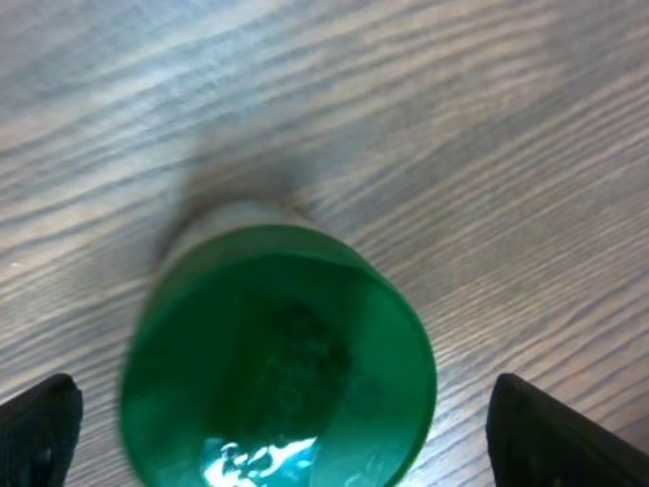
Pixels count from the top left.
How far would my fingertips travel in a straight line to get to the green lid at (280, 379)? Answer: 0.014 m.
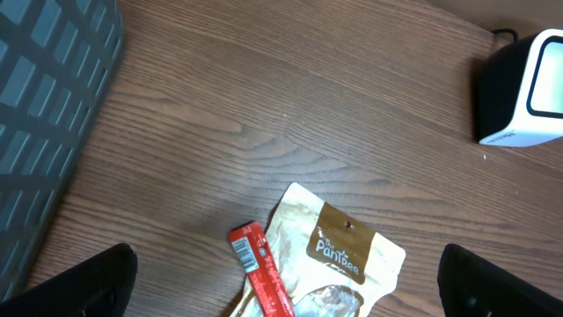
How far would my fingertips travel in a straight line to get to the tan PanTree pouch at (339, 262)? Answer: 0.212 m.
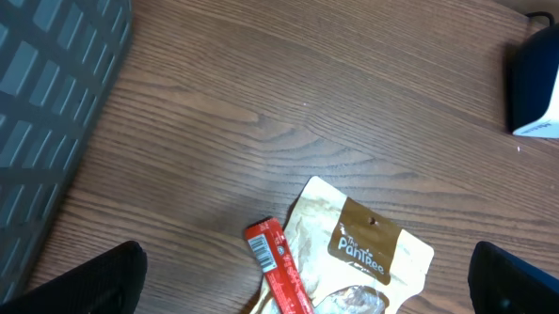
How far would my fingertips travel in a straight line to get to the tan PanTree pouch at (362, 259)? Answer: 0.212 m.
